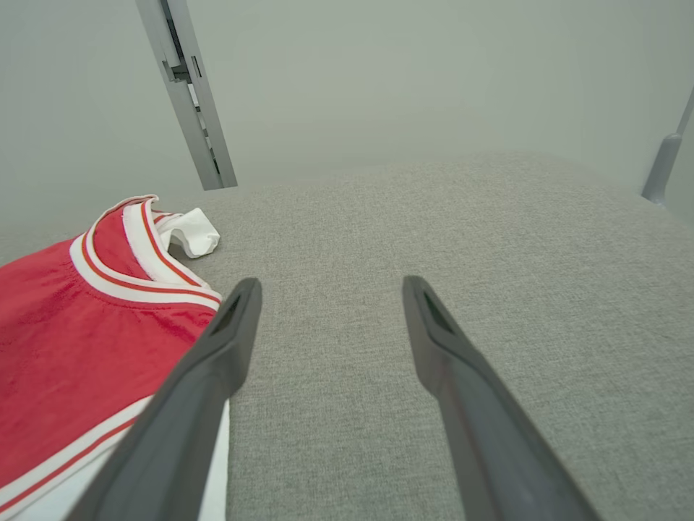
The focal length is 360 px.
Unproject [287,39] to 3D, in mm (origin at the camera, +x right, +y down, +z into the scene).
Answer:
(-104, -389, 613)

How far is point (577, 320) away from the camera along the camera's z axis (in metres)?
0.23

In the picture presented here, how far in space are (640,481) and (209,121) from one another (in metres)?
0.75

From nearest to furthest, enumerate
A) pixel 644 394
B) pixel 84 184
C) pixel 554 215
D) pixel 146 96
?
pixel 644 394, pixel 554 215, pixel 146 96, pixel 84 184

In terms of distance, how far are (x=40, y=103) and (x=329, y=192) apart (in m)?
0.65

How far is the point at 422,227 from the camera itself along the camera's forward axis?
320mm

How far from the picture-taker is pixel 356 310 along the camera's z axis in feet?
0.80

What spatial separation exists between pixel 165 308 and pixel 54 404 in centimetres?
8.0

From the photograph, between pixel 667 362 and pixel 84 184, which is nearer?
pixel 667 362

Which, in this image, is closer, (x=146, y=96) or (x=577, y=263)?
(x=577, y=263)

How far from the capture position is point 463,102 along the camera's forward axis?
2.319 ft

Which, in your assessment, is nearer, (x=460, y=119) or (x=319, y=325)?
(x=319, y=325)

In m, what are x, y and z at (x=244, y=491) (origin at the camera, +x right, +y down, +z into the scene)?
(-0.048, 0.109, 0.163)

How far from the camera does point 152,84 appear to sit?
0.63 meters

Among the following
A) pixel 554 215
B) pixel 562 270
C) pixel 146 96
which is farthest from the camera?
pixel 146 96

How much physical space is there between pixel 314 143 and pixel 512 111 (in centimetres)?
39.8

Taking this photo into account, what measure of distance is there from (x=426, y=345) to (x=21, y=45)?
0.86 meters

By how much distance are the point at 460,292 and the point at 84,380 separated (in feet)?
0.80

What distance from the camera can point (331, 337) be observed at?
226 mm

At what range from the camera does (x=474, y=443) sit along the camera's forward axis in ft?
0.22

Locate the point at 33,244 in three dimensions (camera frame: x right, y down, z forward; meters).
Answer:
(-0.349, -0.017, 0.364)

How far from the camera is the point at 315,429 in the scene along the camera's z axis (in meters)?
0.18

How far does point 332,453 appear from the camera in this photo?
17.4 centimetres
